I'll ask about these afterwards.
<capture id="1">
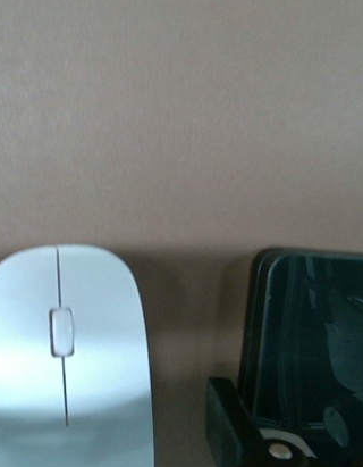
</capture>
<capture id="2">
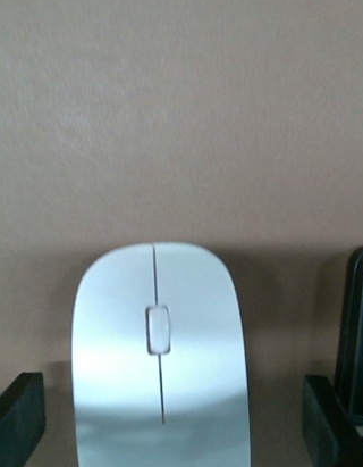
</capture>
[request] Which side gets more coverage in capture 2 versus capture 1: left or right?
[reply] Left.
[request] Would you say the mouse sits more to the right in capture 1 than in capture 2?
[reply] No.
